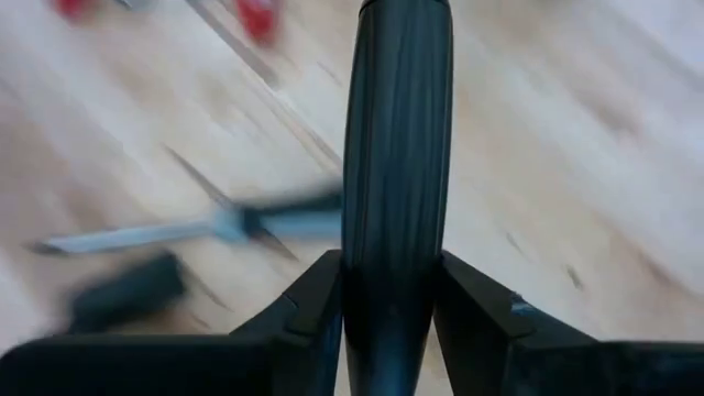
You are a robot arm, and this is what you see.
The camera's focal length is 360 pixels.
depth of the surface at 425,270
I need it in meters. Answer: about 0.087 m
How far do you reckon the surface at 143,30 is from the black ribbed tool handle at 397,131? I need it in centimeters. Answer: about 22.8 cm
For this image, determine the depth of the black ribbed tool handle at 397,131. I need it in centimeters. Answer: about 8.1 cm
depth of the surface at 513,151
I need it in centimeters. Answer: about 21.8 cm
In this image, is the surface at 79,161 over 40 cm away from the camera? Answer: no
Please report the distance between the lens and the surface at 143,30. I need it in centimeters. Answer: about 22.8 cm
